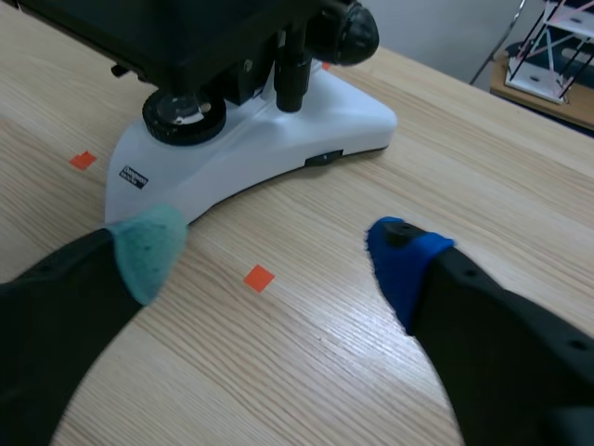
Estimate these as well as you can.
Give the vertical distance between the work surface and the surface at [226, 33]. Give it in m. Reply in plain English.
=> Measured up from the work surface, the surface at [226, 33] is at 0.186 meters.
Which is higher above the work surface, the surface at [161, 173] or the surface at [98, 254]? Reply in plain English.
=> Of the surface at [161, 173] and the surface at [98, 254], the surface at [98, 254] is higher.
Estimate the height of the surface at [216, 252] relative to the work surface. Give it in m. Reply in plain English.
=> The surface at [216, 252] is 0.000 meters above the work surface.
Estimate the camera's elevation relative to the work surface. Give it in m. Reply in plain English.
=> The camera is 0.287 meters above the work surface.
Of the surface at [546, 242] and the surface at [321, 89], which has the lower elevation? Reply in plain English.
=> The one that's lower is the surface at [546, 242].
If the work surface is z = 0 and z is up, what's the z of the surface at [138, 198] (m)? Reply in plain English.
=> Measured up from the work surface, the surface at [138, 198] is at 0.052 meters.
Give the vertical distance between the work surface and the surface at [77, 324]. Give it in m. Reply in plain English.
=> Relative to the work surface, the height of the surface at [77, 324] is 0.192 meters.
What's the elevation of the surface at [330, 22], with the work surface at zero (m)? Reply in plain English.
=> The surface at [330, 22] is 0.139 meters above the work surface.
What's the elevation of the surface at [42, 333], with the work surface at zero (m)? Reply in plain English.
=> The surface at [42, 333] is 0.201 meters above the work surface.
